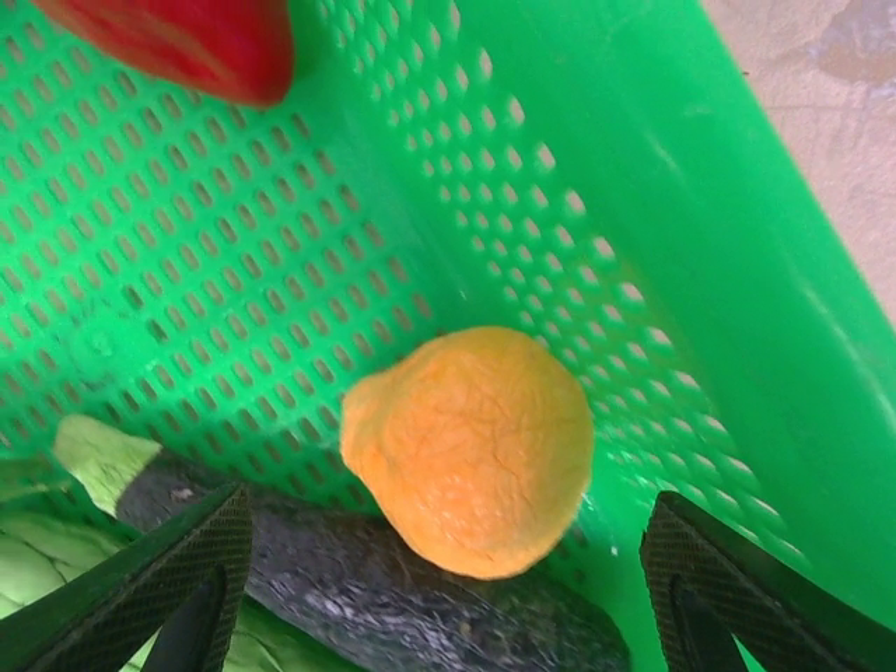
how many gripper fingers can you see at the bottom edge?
There are two gripper fingers in view.
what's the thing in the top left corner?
A shiny red object, only partly in view
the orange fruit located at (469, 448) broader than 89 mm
no
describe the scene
The gripper is looking down into a green plastic basket with slotted holes. A wrinkled orange fruit sits between the fingers, next to a long dark vegetable with a pale green end. There's a shiny red item at the top left, something leafy green at the bottom left, and a pale surface outside the basket at the top right.
